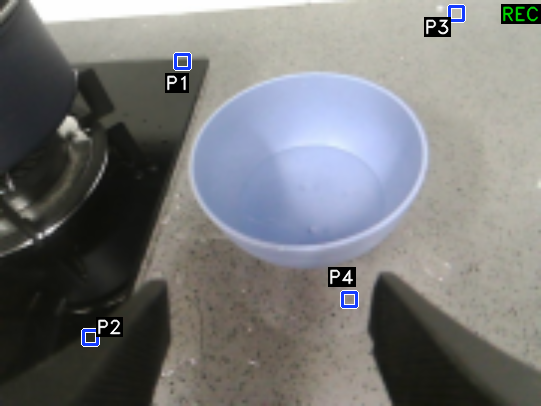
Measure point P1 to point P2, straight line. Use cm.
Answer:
about 42.1 centimeters
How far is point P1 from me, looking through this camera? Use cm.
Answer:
about 46.0 centimeters
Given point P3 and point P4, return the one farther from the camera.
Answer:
point P3
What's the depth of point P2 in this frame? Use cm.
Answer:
about 8.3 centimeters
